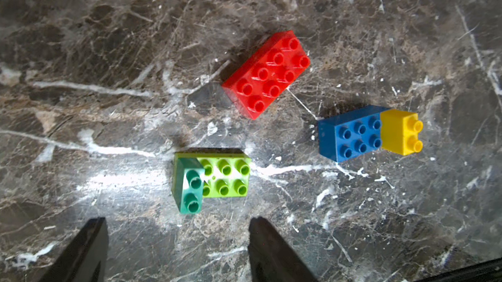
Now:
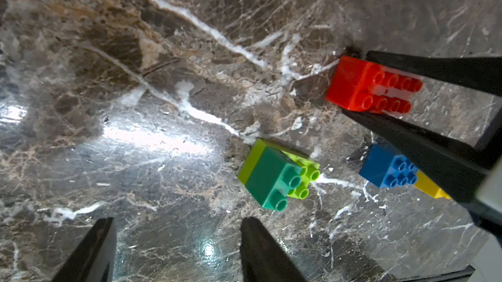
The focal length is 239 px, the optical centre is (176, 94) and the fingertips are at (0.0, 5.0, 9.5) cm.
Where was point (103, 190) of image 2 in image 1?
[52, 232]
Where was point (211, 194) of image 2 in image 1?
[153, 213]
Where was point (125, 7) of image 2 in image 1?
[16, 97]
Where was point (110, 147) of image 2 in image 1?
[44, 197]
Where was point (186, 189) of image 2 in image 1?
[126, 215]
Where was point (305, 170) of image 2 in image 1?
[212, 168]
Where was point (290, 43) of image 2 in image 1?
[166, 69]
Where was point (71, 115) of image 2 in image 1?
[5, 182]
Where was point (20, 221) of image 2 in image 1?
out of view
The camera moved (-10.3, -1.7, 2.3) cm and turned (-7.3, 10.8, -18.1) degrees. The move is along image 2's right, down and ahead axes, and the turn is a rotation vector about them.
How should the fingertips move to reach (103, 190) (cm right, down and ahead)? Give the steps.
Same point in image 1: (52, 232)
Lens distortion: small
With the camera's turn undone = (52, 232) rotated by (7.3, -10.8, 18.1) degrees = (-40, 155)
Shift in x = -40 - 103 = -143 px
Pixels from centre = -40 - 176 = -216 px
Depth = (focal length * move right - pixels from centre * move ahead) / shift = (239 * (-10.3) - (-216) * 2.3) / (-143) = (-2461.7 - (-496.8)) / (-143) = -1964.9 / (-143) = 13.7 cm
Right of the camera ≈ -4.2 cm
Down from the camera ≈ 5.2 cm
Offset = (right, down, depth) - fingertips = (-4.2, 5.2, 13.7) - (0.0, 5.0, 9.5) = (-4.2, 0.2, 4.2) cm
Would closing now pinch that exact spot? no
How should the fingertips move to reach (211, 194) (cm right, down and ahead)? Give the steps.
Same point in image 1: (153, 213)
Lens distortion: small
With the camera's turn undone = (153, 213) rotated by (7.3, -10.8, 18.1) degrees = (78, 163)
Shift in x = 78 - 211 = -133 px
Pixels from centre = 78 - 176 = -98 px
Depth = (focal length * move right - pixels from centre * move ahead) / shift = (239 * (-10.3) - (-98) * 2.3) / (-133) = (-2461.7 - (-225.4)) / (-133) = -2236.3 / (-133) = 16.8 cm
Right of the camera ≈ 2.4 cm
Down from the camera ≈ 6.6 cm
Offset = (right, down, depth) - fingertips = (2.4, 6.6, 16.8) - (0.0, 5.0, 9.5) = (2.4, 1.6, 7.3) cm
Would closing now pinch that exact spot? no
